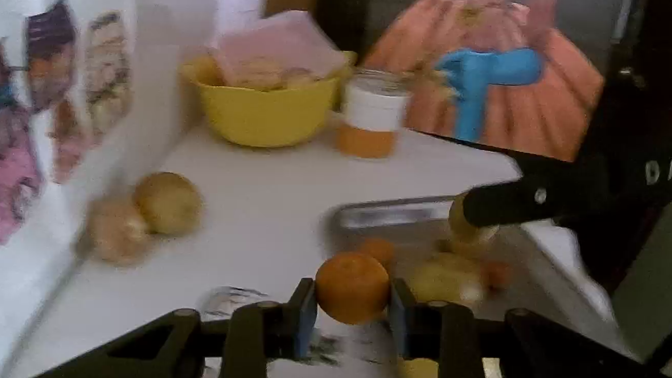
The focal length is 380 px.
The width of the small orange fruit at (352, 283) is 26 millimeters.
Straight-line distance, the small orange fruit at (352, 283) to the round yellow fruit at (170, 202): 217 millimeters.
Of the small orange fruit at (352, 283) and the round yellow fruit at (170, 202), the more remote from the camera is the round yellow fruit.
